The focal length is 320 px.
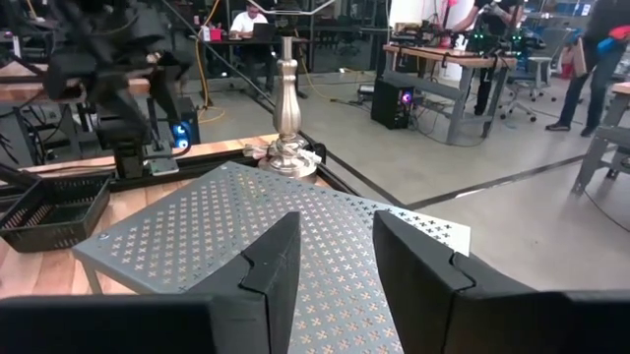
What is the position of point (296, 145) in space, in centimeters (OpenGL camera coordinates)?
(-3.5, 6.2, -66.6)

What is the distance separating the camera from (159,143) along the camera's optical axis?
2.411 feet

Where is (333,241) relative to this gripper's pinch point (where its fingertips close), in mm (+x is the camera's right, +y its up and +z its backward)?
(8, -46, -200)

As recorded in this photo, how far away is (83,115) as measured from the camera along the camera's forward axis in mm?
2166

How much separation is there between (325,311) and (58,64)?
371 millimetres

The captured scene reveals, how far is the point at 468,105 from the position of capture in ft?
11.171

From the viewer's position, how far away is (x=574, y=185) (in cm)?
247.5

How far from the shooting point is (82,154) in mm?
2273

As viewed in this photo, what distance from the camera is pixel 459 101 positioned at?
3.095m

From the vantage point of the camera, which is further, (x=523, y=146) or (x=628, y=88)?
(x=523, y=146)

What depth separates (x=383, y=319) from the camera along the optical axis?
237 millimetres

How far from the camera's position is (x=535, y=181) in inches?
101.89

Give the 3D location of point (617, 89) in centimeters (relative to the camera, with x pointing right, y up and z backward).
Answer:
(195.7, 54.6, -203.8)

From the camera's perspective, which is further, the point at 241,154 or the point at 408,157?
the point at 408,157

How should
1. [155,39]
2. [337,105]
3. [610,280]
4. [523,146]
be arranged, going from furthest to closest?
[337,105] → [523,146] → [610,280] → [155,39]

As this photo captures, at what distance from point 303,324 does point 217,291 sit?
191mm

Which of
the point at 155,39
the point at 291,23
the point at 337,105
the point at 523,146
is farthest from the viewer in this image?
the point at 337,105

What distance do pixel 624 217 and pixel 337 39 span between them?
4.228m

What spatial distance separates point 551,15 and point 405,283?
6177 millimetres

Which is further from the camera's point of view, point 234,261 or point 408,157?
point 408,157

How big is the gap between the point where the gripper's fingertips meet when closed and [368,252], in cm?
20.2

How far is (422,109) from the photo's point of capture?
3.563 meters

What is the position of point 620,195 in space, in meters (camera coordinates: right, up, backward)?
(2.352, -0.157, -2.424)

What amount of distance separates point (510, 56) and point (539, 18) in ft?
7.613

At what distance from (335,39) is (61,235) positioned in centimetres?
523.2

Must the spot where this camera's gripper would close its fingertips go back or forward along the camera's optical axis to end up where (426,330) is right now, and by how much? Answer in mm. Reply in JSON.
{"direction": "back", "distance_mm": 38}

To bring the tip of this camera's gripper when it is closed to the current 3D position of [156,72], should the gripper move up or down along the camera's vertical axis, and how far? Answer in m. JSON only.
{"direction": "up", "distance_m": 0.161}
